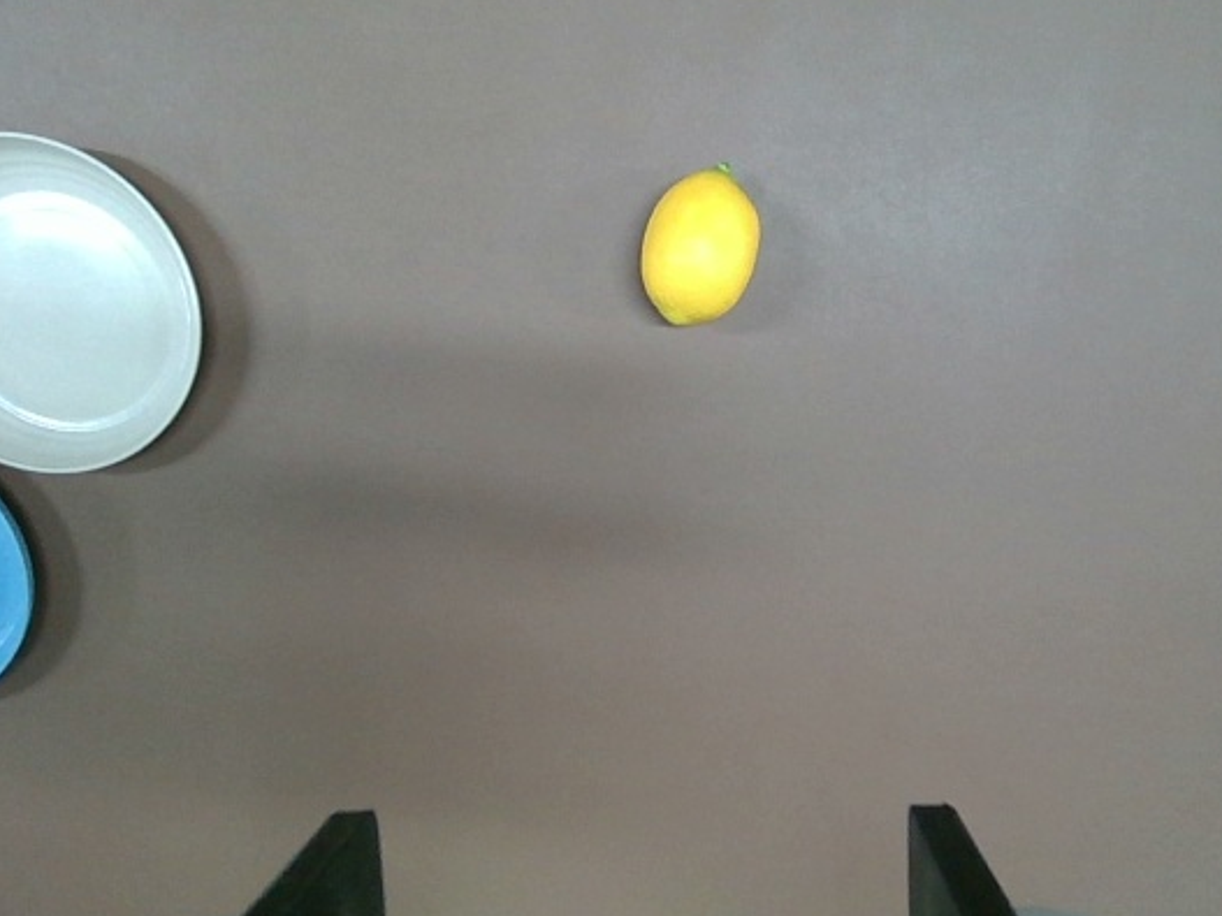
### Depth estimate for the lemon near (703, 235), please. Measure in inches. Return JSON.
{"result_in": 19.5}

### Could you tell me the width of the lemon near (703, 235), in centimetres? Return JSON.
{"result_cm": 7.4}

